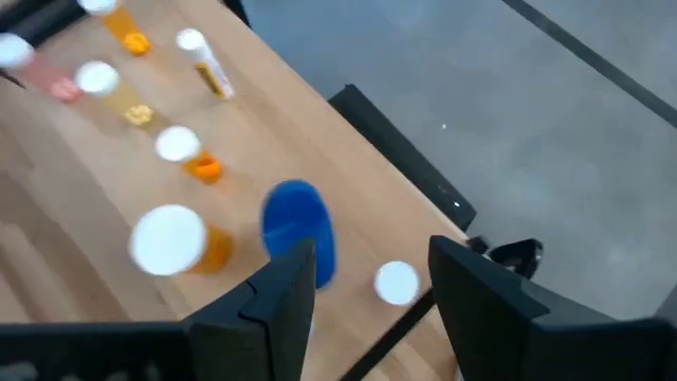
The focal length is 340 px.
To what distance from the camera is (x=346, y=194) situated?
290 mm

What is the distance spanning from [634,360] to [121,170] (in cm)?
34.7

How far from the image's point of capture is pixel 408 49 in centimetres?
150.3

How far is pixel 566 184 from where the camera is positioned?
1.340 m

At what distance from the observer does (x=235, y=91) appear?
0.318 meters

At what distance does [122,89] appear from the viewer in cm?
27.4

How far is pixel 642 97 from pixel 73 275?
1.991 m

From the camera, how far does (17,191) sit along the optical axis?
0.445 m

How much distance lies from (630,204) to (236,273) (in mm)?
1600

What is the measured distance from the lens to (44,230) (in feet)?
1.413

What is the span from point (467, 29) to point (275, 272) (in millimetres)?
1735

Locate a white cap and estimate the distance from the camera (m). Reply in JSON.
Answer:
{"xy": [169, 242], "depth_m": 0.214}

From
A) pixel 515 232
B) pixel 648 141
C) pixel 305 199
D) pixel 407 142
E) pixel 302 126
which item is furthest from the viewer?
pixel 648 141

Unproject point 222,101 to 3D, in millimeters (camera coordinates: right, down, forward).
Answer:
(-113, -83, 315)

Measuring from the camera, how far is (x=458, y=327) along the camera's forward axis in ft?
0.280

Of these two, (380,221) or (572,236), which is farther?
(572,236)

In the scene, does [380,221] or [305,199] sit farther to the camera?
[380,221]

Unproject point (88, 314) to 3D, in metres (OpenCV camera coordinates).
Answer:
(-0.306, 0.147, 0.403)
